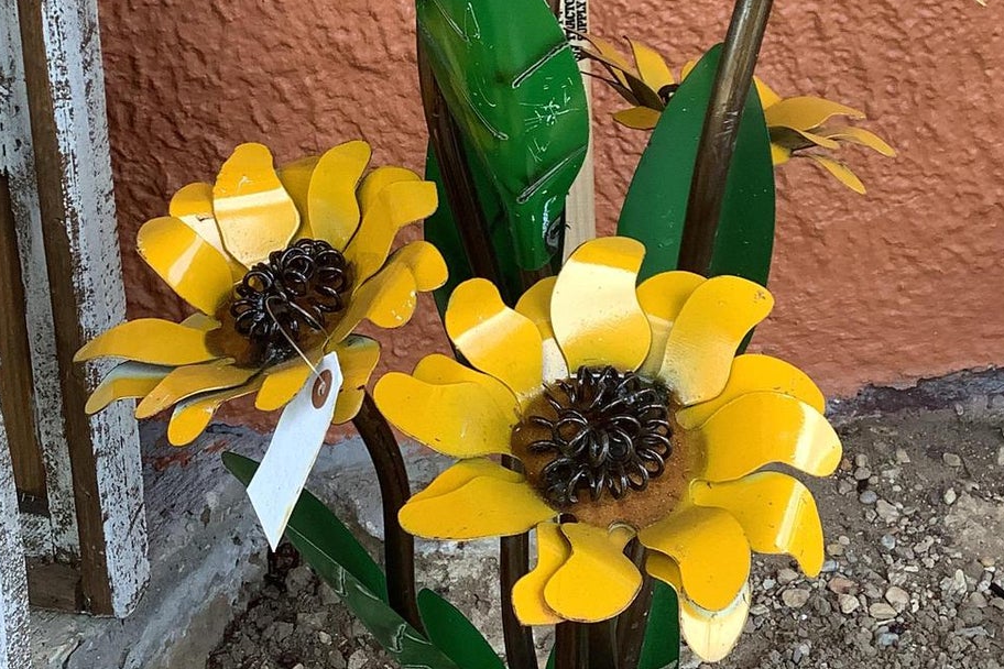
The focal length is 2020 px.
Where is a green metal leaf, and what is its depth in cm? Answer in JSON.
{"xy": [502, 83], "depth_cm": 85.0}
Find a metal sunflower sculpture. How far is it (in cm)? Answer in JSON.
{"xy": [534, 328], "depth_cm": 84.2}
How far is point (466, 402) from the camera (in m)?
0.83
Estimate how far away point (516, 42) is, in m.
0.84
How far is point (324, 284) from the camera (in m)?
0.87
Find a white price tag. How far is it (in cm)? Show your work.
Pixel: (295, 449)
Opposite edges: (269, 547), (333, 354)
Apparent size = sqrt((333 - 269)**2 + (547 - 354)**2) = 203 px
Actual size ~ 7.8 cm
Depth = focal length * actual size / apparent size = 2020 * 7.8 / 203 = 77.6 cm
